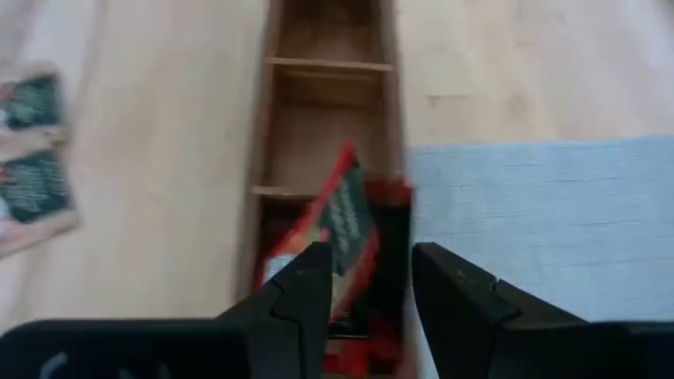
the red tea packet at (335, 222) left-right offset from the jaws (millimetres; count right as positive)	-12
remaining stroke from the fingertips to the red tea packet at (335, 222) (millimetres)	15
